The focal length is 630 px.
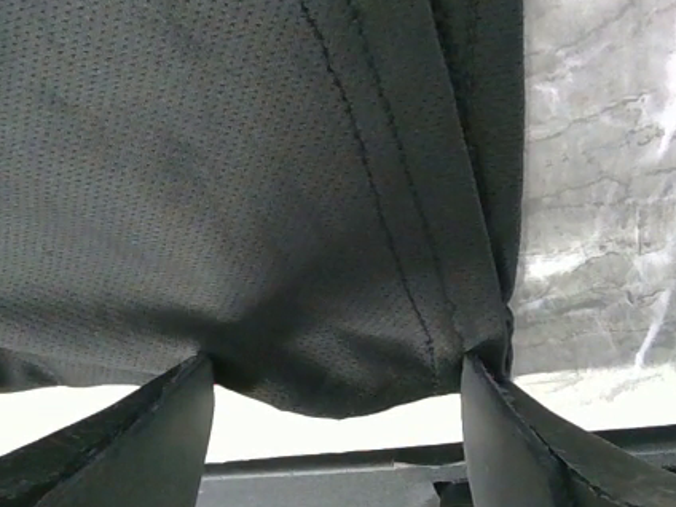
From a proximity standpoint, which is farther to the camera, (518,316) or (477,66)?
(518,316)

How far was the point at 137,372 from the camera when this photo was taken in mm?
163

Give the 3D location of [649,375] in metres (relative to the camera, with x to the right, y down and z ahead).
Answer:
(0.070, 0.027, 0.136)

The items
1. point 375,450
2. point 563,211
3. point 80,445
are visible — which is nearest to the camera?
point 80,445

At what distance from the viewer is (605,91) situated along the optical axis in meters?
0.097

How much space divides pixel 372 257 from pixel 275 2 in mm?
50

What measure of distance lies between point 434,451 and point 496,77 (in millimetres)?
116

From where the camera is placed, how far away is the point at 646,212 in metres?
0.110

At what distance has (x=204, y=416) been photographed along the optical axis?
0.136m

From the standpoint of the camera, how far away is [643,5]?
0.088 m

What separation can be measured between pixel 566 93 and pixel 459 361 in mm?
64

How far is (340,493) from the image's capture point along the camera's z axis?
0.204 m

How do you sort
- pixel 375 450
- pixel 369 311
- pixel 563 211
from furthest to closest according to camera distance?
pixel 375 450
pixel 369 311
pixel 563 211

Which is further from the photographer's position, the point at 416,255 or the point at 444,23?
the point at 416,255

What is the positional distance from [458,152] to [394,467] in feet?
0.373

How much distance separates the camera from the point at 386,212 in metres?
0.118

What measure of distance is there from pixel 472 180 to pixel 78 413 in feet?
0.531

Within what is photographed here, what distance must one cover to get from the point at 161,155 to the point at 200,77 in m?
0.018

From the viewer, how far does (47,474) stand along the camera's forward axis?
3.09 inches

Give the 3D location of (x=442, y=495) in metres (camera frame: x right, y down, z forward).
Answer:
(0.032, 0.075, 0.188)

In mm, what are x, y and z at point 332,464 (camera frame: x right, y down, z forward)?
(-2, 67, 195)

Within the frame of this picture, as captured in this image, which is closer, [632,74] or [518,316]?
[632,74]

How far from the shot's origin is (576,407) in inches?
5.88
